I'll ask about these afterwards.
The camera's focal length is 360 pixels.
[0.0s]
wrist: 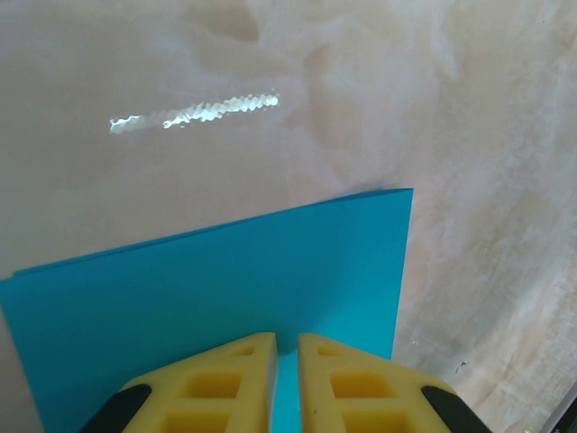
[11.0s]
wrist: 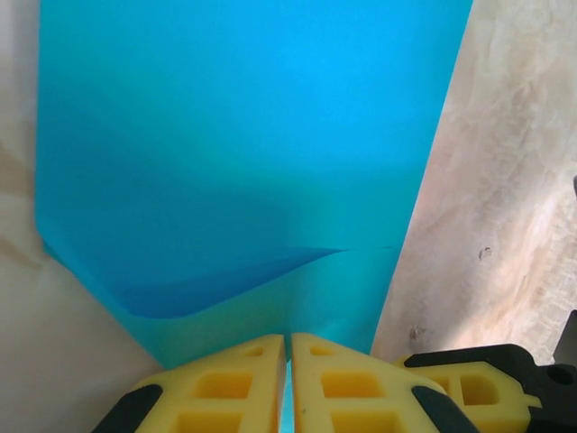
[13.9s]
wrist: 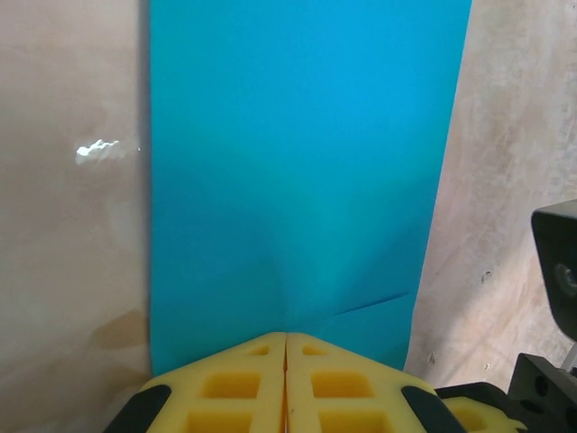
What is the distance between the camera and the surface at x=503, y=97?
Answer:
15.4 cm
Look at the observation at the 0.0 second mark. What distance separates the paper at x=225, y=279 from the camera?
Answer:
7.7 cm
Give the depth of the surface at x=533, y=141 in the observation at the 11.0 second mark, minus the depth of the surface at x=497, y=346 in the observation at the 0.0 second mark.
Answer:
-3.9 cm
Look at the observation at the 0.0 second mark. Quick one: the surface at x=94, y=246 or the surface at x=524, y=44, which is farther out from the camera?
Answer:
the surface at x=524, y=44
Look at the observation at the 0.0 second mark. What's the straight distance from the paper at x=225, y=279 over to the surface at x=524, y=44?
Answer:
13.0 cm
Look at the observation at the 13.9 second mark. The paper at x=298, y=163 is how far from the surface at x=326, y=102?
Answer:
1.6 cm
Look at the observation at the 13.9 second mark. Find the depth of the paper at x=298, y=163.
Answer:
8.2 cm
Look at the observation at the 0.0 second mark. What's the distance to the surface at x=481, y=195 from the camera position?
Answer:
13.6 cm
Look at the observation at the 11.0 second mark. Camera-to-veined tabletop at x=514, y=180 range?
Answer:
16.1 cm
